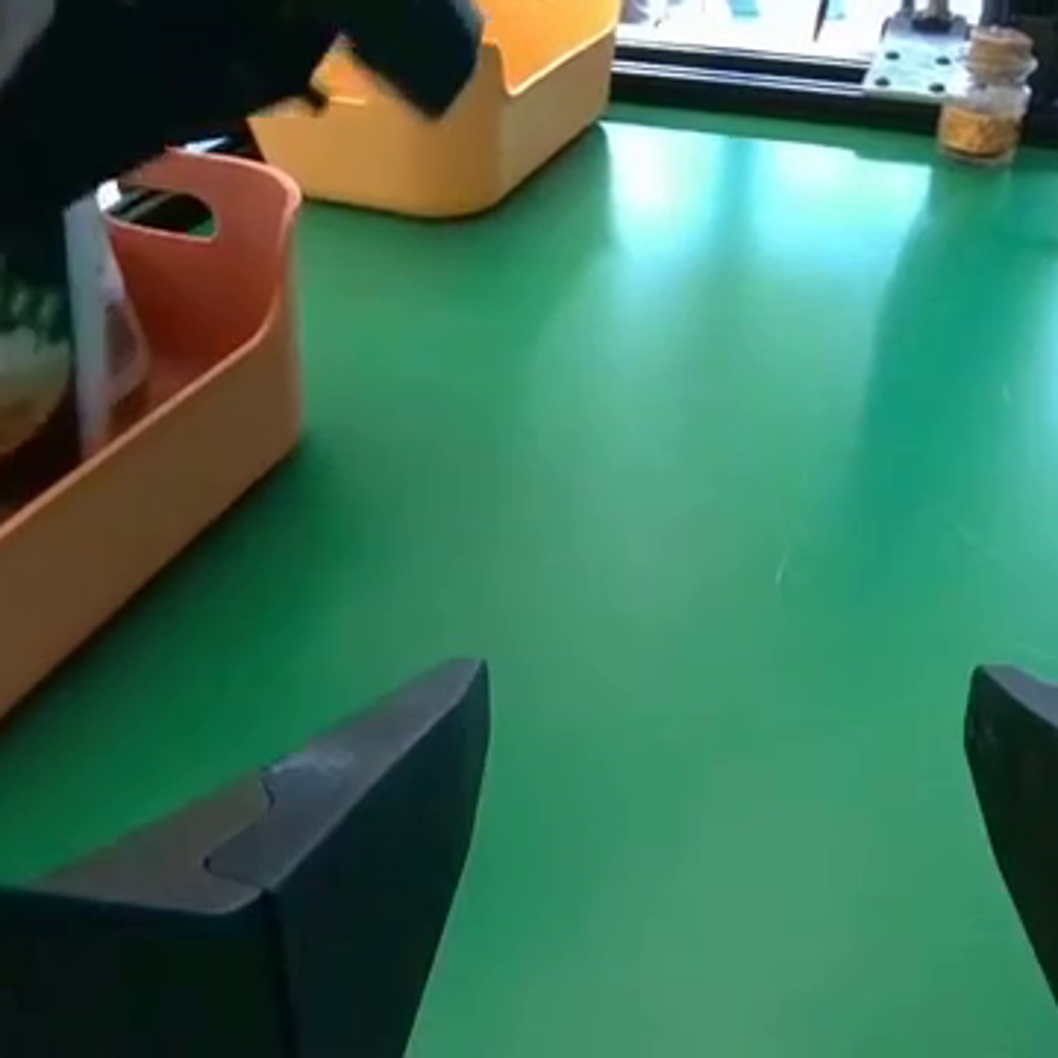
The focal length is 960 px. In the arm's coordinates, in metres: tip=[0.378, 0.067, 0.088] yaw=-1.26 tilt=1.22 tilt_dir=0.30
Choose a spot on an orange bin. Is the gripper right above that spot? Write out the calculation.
Orange bin: pixel (371, 157)
Spot straight below the gripper: (699, 1053)
Error right in the picture ≈ -0.128 m
Error up in the picture ≈ 0.356 m
Picture right, in the arm's axes = (cos(yaw), sin(yaw)) = (cos(-1.26), sin(-1.26)) = (0.306, -0.952)
Picture up, in the arm's axes = (-sin(yaw), cos(yaw)) = (0.952, 0.306)
Move = error right × picture right + error up × picture up = -0.128 × (0.306, -0.952) + 0.356 × (0.952, 0.306) = (0.300, 0.231) m
Target = tip + move = (0.378, 0.067) + (0.300, 0.231) = (0.678, 0.298) m
Length of the move = √(0.300² + 0.231²) = 0.379 m
Lined up (within 0.02 m)? 0.379 ≥ 0.02, so no
